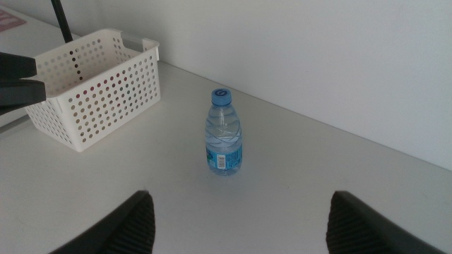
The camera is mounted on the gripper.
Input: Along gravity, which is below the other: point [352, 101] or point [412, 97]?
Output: point [352, 101]
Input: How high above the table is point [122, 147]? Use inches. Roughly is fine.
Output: approximately 0in
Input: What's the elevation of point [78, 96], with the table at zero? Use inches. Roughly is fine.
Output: approximately 6in
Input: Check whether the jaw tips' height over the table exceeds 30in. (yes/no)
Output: no
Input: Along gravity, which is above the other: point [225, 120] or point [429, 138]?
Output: point [225, 120]
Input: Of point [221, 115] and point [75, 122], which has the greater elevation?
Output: point [221, 115]
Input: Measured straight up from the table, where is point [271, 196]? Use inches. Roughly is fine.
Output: approximately 0in
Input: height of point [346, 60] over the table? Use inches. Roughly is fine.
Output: approximately 6in
